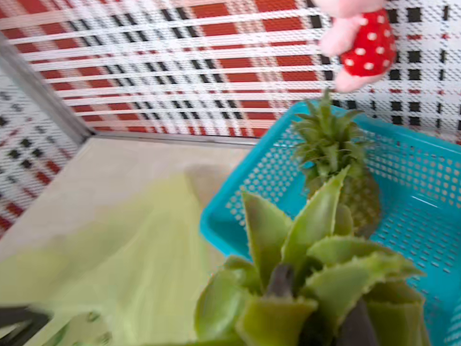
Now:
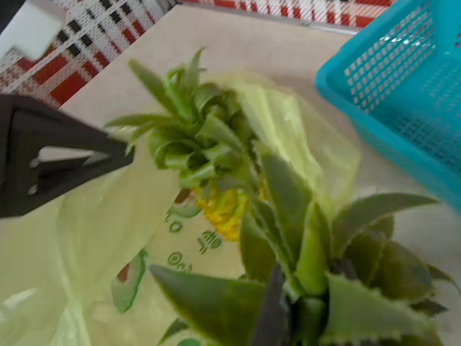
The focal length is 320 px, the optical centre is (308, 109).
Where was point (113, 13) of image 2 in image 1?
[24, 161]
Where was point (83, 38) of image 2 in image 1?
out of view
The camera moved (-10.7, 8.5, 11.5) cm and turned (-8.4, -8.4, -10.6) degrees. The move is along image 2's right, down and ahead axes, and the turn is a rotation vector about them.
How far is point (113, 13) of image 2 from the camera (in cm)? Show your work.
In image 1: (24, 161)
Lens distortion: small, but non-square pixels can throw off triangulation
Estimated depth ≈ 71.9 cm
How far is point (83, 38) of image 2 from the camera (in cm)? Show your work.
In image 1: out of view, so can't triangulate
Estimated depth ≈ 67.9 cm
